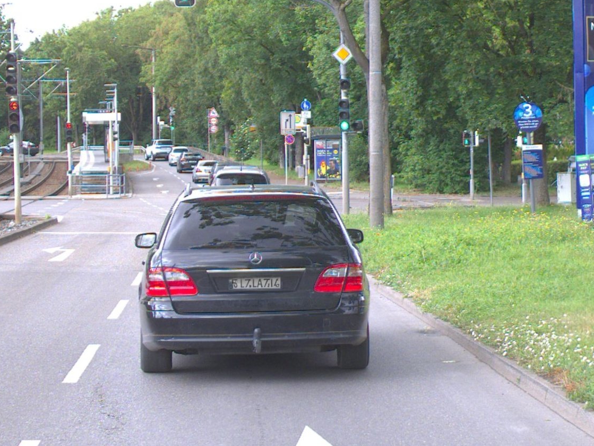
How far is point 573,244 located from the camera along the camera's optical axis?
23.9 meters

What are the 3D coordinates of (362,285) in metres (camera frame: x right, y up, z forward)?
(0.47, -0.44, 13.03)

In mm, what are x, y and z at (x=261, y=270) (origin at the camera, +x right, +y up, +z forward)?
(-250, -337, 12946)

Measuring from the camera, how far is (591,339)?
1376 centimetres

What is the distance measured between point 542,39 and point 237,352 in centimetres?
4075

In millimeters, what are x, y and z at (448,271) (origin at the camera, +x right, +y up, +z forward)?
(1893, -606, 22664)

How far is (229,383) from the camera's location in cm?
1365

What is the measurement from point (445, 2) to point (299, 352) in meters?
32.3

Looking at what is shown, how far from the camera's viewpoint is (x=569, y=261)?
851 inches

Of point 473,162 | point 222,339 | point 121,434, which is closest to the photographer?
point 121,434

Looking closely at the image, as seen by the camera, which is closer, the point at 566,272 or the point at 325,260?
the point at 325,260

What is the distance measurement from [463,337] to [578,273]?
13.1ft

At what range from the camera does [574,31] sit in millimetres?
44764

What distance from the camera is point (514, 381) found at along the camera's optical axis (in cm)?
1355

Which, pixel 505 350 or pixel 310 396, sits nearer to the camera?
pixel 310 396

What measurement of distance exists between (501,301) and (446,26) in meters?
29.6

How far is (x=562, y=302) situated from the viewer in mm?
17706

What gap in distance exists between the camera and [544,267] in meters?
21.3

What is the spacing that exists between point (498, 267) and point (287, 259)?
9.97 metres

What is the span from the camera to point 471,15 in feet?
158

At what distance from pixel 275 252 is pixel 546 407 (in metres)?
2.26

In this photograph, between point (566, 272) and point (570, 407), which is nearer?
point (570, 407)

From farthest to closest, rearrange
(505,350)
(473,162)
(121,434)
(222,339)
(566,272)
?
(473,162) → (566,272) → (505,350) → (222,339) → (121,434)
